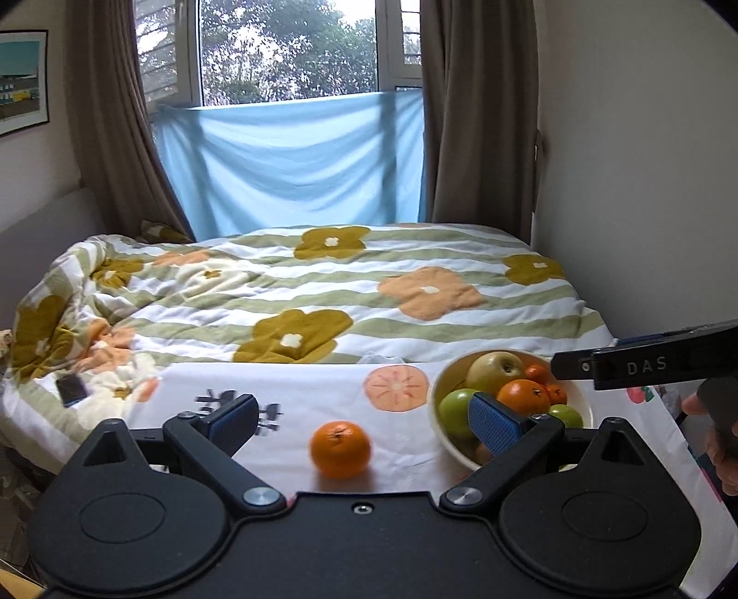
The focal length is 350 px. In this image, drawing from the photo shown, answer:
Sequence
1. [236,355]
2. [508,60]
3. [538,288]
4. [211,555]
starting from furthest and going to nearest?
1. [508,60]
2. [538,288]
3. [236,355]
4. [211,555]

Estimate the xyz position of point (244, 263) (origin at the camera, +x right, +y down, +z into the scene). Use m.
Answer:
(-0.421, -0.201, 1.159)

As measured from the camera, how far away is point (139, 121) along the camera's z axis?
3.803ft

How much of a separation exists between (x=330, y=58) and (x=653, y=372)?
168.0 centimetres

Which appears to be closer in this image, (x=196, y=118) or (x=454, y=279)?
(x=454, y=279)

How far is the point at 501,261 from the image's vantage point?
3.648ft

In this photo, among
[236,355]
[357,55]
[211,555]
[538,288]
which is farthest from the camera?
[357,55]

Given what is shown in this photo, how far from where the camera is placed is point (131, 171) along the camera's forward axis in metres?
1.313

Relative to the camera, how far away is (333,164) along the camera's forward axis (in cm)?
150.6

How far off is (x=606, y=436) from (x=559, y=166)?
1.428 meters

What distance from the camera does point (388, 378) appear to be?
44.1 centimetres

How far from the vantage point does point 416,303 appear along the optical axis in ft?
3.001

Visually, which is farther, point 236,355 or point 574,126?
point 574,126

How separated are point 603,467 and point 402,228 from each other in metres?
1.318

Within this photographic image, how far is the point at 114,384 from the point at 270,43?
1531mm

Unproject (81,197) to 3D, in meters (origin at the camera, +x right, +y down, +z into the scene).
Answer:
(-1.358, -0.589, 1.159)

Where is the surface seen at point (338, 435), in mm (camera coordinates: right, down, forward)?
(-23, 109, 310)

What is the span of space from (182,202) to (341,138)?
34.28 inches

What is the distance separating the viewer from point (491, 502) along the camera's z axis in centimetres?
6.1

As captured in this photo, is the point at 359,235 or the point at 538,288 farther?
the point at 359,235

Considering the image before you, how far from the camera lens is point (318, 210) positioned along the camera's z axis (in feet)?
5.292

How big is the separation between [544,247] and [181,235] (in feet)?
5.710

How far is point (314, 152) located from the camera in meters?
1.469
